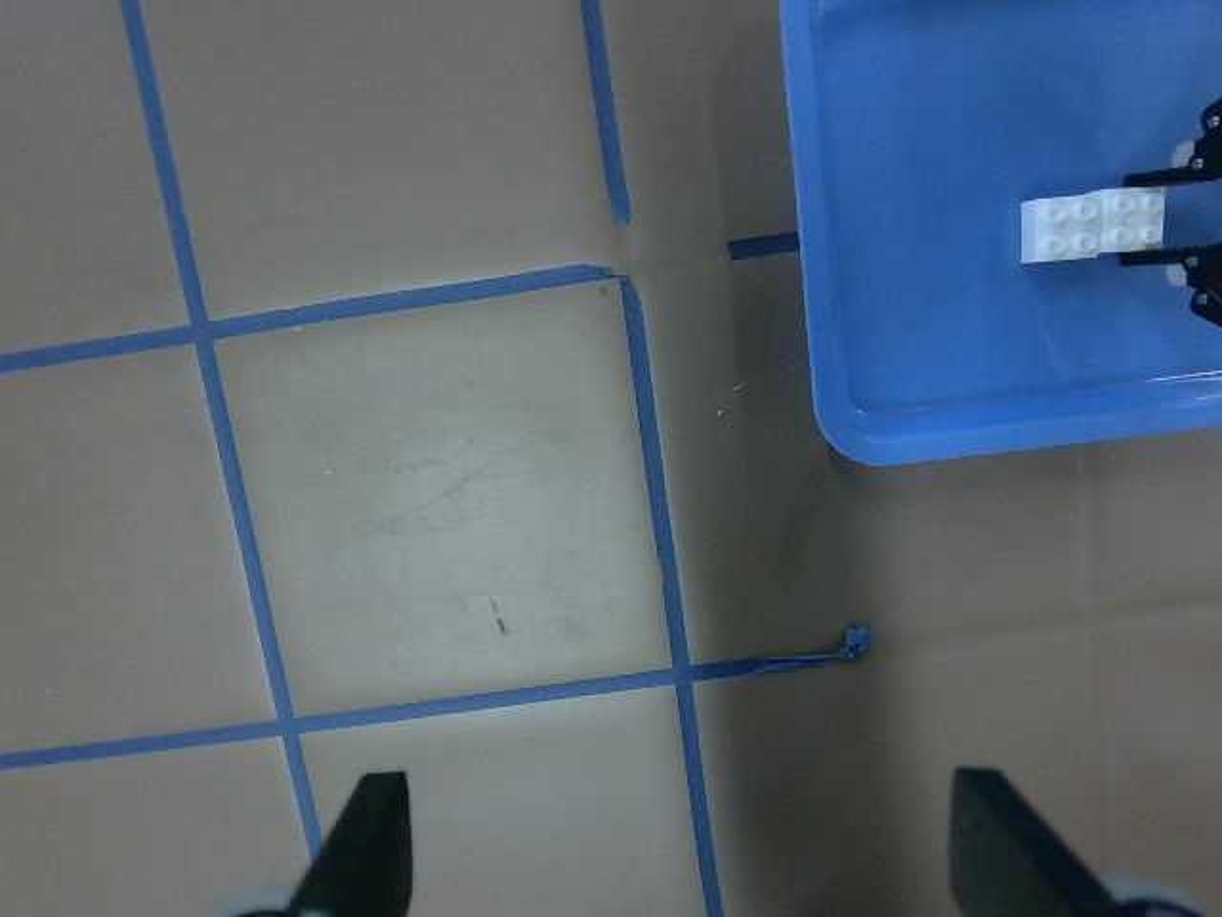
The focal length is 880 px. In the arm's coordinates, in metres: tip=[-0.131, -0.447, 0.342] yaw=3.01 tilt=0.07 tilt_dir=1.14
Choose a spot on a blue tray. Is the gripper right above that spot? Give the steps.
Blue tray: pixel (940, 113)
Spot straight below the gripper: (651, 455)
Gap right in the image ≈ 0.153 m
Gap up in the image ≈ 0.183 m
Image right, in the arm's axes = (cos(yaw), sin(yaw)) = (cos(3.01), sin(3.01)) = (-0.991, 0.131)
Image up, in the arm's axes = (-sin(yaw), cos(yaw)) = (-0.131, -0.991)
Move = gap right * image right + gap up * image up = 0.153 * (-0.991, 0.131) + 0.183 * (-0.131, -0.991) = (-0.176, -0.161) m
Goal = tip + move = (-0.131, -0.447) + (-0.176, -0.161) = (-0.307, -0.608) m
Length of the move = sqrt((-0.176)^2 + (-0.161)^2) = 0.239 m
Lined up (within 0.02 m)? 0.239 >= 0.02, so no
